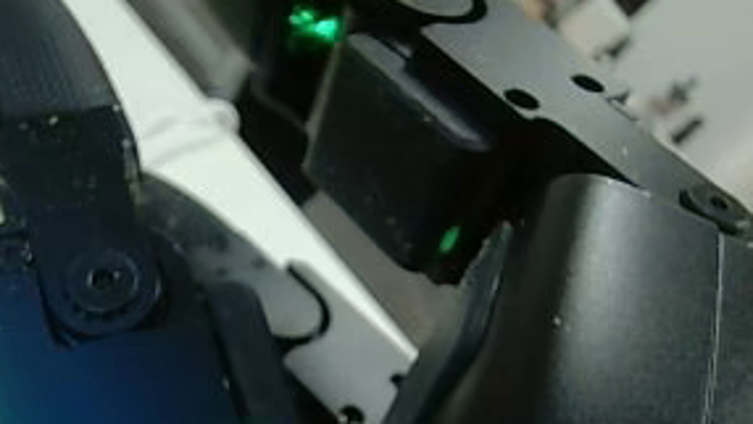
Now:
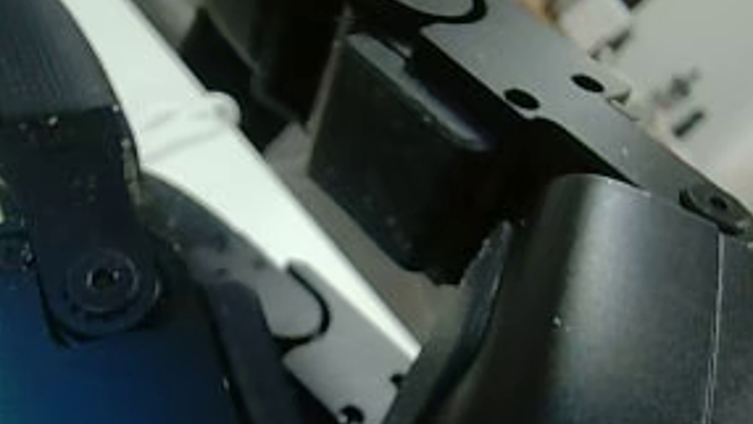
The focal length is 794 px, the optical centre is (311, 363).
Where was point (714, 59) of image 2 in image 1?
[714, 66]
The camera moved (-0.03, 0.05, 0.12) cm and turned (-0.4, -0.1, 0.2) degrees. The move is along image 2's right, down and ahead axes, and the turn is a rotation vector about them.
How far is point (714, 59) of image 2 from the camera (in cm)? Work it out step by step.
In image 1: (714, 66)
Lens distortion: small
Corrected for the turn = (714, 66) rotated by (0.4, 0.1, -0.2) degrees = (716, 58)
Shift in x = 716 - 714 = 2 px, too small to triangulate
Estimated depth ~ 320.8 cm
